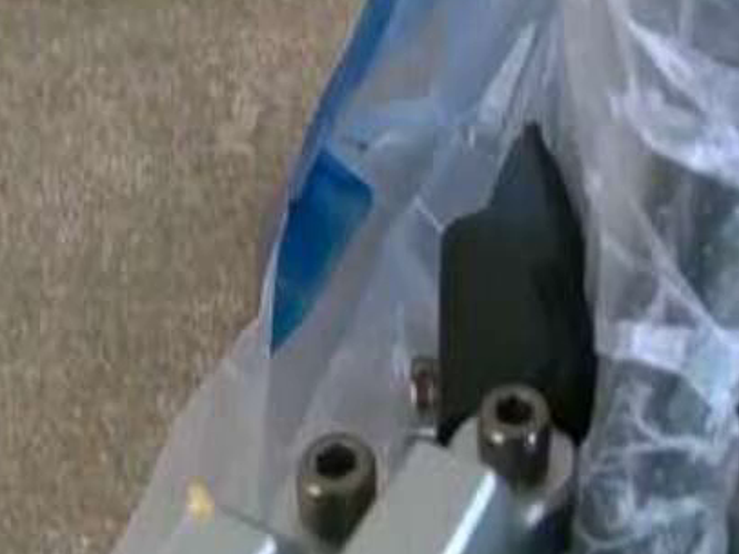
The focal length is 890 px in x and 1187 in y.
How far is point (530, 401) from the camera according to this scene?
10.4 centimetres

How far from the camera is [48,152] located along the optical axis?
357 mm

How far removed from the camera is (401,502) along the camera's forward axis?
9.0 centimetres

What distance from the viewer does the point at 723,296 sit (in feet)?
0.332

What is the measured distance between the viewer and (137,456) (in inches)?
13.44

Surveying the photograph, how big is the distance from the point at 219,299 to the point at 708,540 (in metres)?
0.279

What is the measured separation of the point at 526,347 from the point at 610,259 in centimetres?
1.4

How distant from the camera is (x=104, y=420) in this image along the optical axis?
34.1 centimetres

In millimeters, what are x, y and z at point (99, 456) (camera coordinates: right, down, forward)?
(-97, 48, 338)

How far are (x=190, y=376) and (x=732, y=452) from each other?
0.900 ft

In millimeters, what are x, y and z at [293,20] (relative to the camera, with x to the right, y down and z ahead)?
(-33, -85, 394)

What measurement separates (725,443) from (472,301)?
3.5 centimetres

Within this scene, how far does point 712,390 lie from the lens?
10.0cm

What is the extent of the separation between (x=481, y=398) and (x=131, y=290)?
26.4 centimetres

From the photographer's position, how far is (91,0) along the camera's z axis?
374mm

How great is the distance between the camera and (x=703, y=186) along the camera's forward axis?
0.100m

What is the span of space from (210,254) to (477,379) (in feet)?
0.863

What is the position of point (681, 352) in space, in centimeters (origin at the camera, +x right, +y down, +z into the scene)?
(3.7, 0.7, 10.1)
